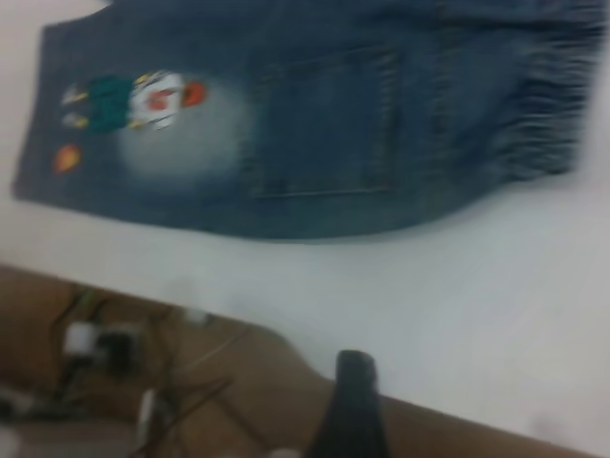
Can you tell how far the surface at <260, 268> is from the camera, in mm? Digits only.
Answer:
460
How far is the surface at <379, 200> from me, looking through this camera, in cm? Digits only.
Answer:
42.9
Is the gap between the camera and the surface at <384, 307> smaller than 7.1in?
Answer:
No
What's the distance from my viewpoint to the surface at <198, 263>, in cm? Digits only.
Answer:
48.6
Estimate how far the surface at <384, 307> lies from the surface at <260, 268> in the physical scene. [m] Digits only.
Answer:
0.106
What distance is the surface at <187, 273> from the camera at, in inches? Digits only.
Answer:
19.2
